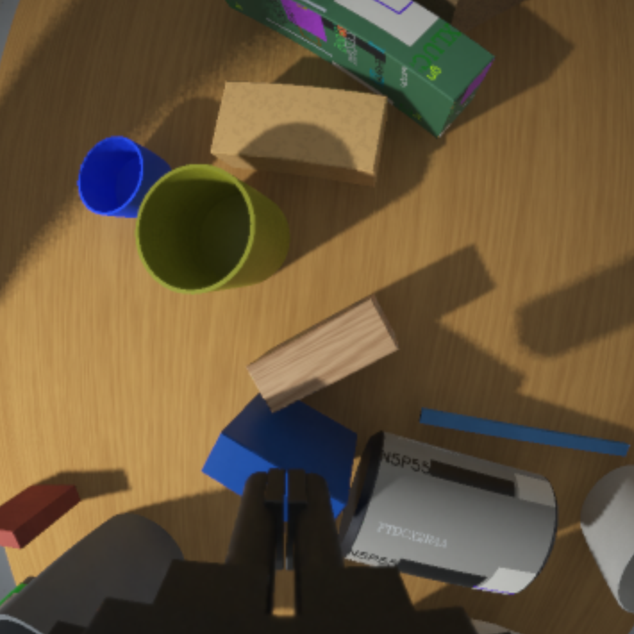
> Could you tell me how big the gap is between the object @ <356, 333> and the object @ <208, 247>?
3.7 cm
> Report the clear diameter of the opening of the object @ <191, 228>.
5.4 cm
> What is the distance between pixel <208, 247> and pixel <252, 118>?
8.3 cm
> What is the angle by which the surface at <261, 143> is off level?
0°
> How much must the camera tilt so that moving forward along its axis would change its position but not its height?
80°
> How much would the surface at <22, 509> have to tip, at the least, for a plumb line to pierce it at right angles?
90°
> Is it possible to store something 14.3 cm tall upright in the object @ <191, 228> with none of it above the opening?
nope
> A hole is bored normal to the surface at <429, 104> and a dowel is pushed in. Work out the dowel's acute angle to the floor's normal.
90°
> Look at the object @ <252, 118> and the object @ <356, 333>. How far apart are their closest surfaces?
6.1 cm
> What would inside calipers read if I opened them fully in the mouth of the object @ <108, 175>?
4.3 cm
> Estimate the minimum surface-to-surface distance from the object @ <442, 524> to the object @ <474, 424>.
1.4 cm
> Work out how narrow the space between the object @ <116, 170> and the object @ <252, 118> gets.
3.8 cm
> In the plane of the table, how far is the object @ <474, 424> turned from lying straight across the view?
9°
